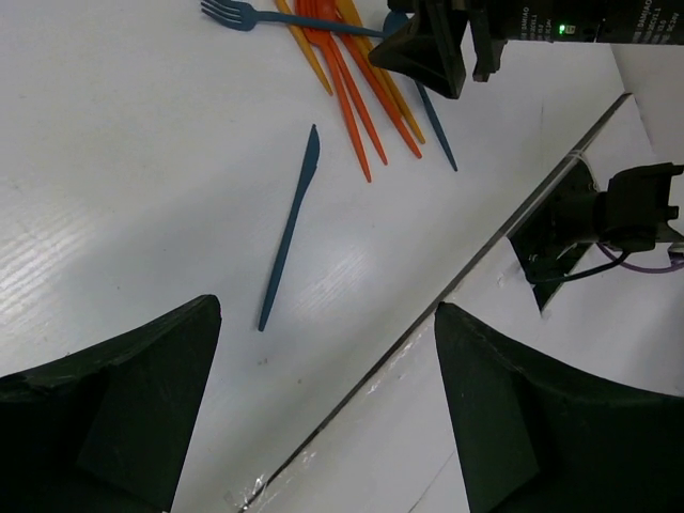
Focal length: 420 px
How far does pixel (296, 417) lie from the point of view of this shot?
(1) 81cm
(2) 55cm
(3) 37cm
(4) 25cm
3
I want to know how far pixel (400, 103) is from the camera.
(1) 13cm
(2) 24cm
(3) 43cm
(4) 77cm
3
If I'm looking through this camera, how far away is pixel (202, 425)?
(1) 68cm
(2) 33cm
2
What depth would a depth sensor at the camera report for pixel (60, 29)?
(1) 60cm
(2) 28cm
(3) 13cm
2
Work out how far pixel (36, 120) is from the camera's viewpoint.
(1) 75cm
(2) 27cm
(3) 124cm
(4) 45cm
2
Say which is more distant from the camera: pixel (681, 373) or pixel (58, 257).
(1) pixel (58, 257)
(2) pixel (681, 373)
2
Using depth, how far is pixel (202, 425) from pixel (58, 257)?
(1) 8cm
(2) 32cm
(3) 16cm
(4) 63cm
3
